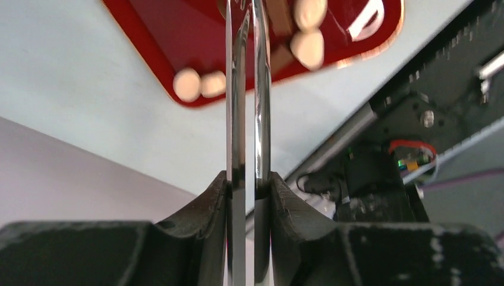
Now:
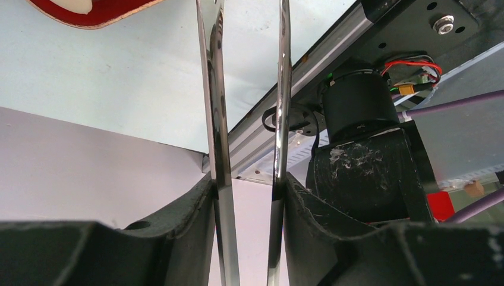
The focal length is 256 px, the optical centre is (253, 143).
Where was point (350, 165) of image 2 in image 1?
[365, 211]
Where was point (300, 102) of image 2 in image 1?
[327, 171]
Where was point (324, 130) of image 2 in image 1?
[347, 196]
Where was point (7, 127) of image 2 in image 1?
[98, 176]
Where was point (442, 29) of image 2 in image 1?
[428, 121]
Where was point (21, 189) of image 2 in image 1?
hidden
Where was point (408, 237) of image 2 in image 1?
on the gripper
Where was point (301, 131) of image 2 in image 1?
[327, 196]
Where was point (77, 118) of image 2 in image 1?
[152, 171]
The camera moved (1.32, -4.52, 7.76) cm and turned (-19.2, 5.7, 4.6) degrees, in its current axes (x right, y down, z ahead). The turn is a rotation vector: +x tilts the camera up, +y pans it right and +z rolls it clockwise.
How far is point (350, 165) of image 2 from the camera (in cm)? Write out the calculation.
Same point in image 1: (365, 211)
Lens distortion: small
With the camera's turn undone = (365, 211) rotated by (19.2, -5.7, -4.6) degrees = (335, 115)
Shift in y = 115 - 165 = -50 px
Pixels from centre = 115 - 143 = -28 px
Depth = (focal length * move down - pixels from centre * move ahead) / shift = (256 * (-4.52) - (-28) * 7.76) / (-50) = (-1157.12 - (-217.28)) / (-50) = -939.84 / (-50) = 18.8 cm
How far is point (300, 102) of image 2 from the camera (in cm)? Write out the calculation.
Same point in image 1: (327, 171)
Lens distortion: small
With the camera's turn undone = (327, 171) rotated by (19.2, -5.7, -4.6) degrees = (300, 79)
Shift in y = 79 - 102 = -23 px
Pixels from centre = 79 - 143 = -64 px
Depth = (focal length * move down - pixels from centre * move ahead) / shift = (256 * (-4.52) - (-64) * 7.76) / (-23) = (-1157.12 - (-496.64)) / (-23) = -660.48 / (-23) = 28.7 cm
